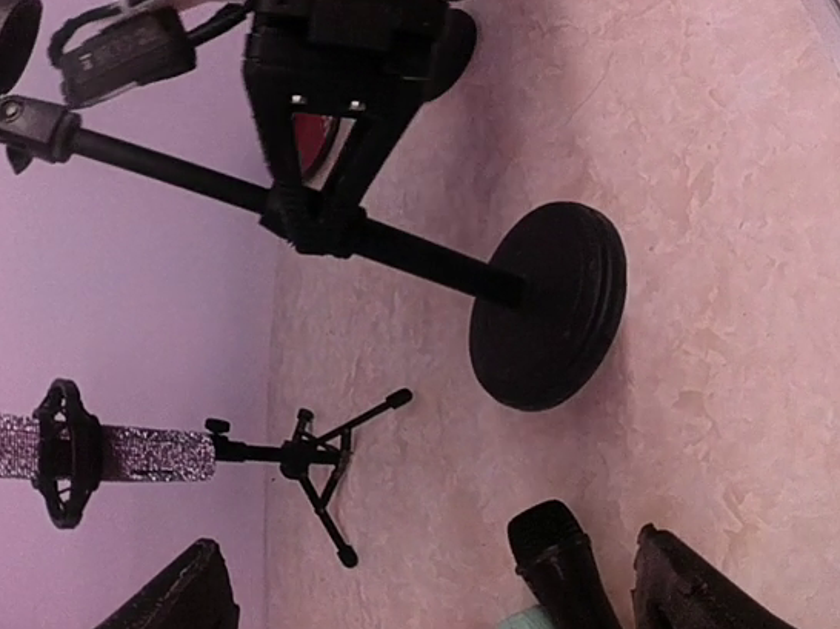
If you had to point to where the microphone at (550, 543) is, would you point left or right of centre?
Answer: right
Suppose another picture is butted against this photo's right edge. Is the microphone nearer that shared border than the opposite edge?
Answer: yes
